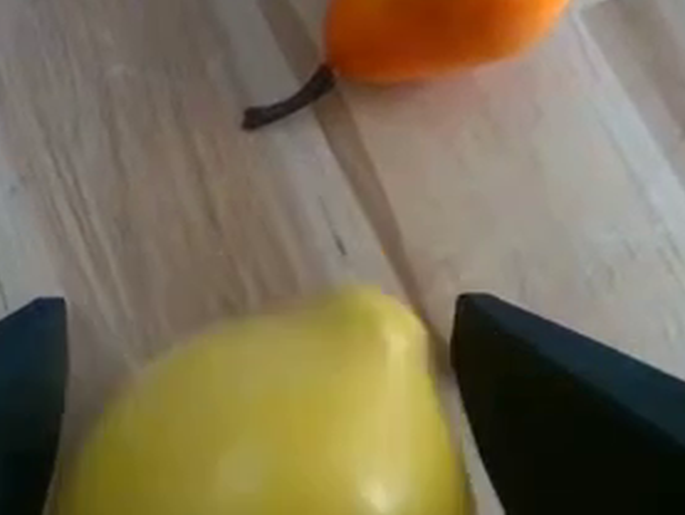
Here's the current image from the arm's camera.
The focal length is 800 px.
[request] Work out whether the yellow lemon at (x=263, y=479) or the spot at (x=161, y=310) is the more distant one. Use a full sentence.
[reply] Of the yellow lemon at (x=263, y=479) and the spot at (x=161, y=310), the one with the larger depth is the spot at (x=161, y=310).
[request] Which is closer to where the photo was taken from, the spot at (x=574, y=305) or the spot at (x=344, y=419)? Use a full sentence.
[reply] Out of the spot at (x=574, y=305) and the spot at (x=344, y=419), closest to the camera is the spot at (x=344, y=419).
[request] Taking depth into account, what's the distance between the yellow lemon at (x=263, y=479) and the spot at (x=473, y=33)? A rough figure will do. Use a full sentence.
[reply] The estimated distance from the spot at (x=473, y=33) to the yellow lemon at (x=263, y=479) is 6 cm.
[request] Report the depth value at the spot at (x=473, y=33). A rough figure will do. Use a full sentence.
[reply] The distance between the lens and the spot at (x=473, y=33) is 11 cm.
[request] Tell me how far into the scene the spot at (x=268, y=204) sits, measured from the camera. A rough figure will do. Use a full sentence.
[reply] By my estimate, the spot at (x=268, y=204) is 12 cm from the camera.
[request] How far is it from the spot at (x=344, y=419) over to the spot at (x=431, y=53)? A rough figure will do. Use a full sentence.
[reply] Measured in 3D, the distance from the spot at (x=344, y=419) to the spot at (x=431, y=53) is 5 cm.
